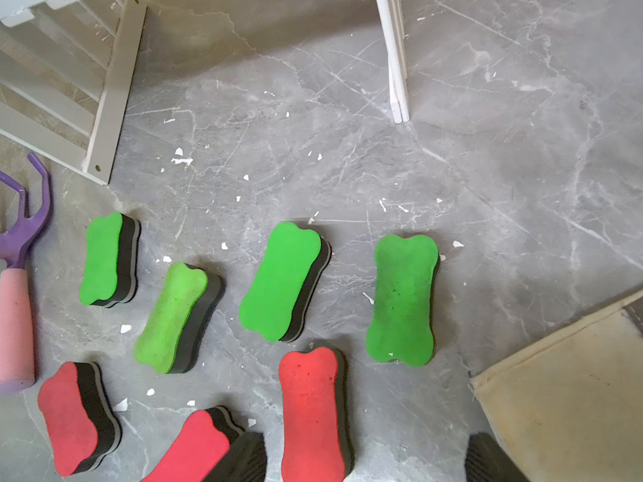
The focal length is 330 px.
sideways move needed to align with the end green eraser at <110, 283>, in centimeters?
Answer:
left by 20 cm
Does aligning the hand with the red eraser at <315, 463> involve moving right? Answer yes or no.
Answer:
no
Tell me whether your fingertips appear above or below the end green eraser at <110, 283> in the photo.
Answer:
below
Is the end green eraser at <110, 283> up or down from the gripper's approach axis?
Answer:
down
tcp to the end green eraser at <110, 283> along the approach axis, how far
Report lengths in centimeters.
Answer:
16 cm
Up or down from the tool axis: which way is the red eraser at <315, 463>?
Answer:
down
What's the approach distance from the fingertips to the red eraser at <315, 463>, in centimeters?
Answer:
6 cm
